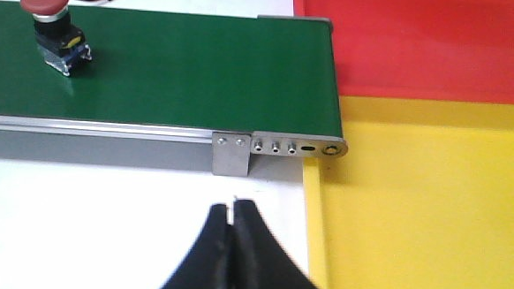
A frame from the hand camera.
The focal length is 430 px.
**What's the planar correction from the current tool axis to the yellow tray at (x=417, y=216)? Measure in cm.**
Right by 16.3 centimeters, then down by 14.8 centimeters

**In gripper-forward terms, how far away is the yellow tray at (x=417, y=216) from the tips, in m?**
Roughly 0.237 meters

